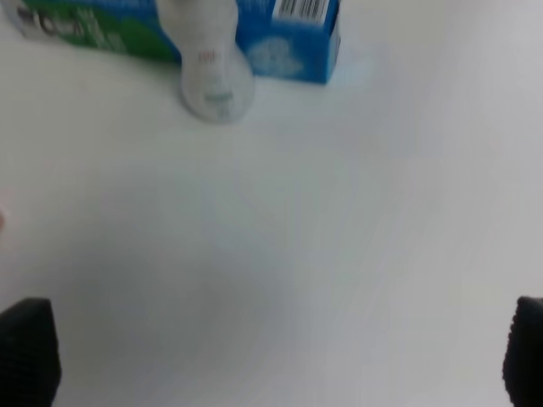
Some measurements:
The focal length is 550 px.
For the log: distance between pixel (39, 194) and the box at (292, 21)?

I get 21.3 cm.

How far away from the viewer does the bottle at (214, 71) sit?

Approximately 35.5 cm.

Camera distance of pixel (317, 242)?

The depth is 36.7 cm.

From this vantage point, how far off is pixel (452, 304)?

Roughly 34.8 cm.

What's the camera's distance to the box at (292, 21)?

37.2 cm from the camera.

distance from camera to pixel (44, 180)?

Pixel (44, 180) sits about 39.4 cm away.

